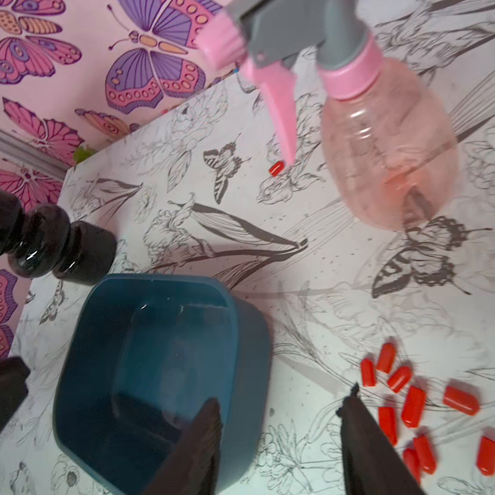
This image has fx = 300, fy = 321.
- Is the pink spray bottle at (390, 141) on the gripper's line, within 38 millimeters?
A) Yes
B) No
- B) No
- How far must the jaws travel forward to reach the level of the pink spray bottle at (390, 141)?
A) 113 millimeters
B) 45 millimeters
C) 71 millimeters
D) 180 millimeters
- A) 113 millimeters
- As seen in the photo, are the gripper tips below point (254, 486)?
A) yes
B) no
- B) no
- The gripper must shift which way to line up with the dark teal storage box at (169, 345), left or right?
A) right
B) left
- B) left
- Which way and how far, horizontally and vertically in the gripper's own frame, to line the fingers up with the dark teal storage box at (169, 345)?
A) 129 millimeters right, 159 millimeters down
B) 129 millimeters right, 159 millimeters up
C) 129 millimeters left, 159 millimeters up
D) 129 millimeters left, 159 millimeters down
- D) 129 millimeters left, 159 millimeters down
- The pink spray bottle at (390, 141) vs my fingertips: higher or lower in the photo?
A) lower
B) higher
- B) higher
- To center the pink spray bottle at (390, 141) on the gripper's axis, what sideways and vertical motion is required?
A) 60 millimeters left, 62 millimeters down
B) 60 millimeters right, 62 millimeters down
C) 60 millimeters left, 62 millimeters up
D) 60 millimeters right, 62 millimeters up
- D) 60 millimeters right, 62 millimeters up
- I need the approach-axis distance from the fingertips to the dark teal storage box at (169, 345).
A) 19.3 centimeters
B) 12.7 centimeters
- A) 19.3 centimeters
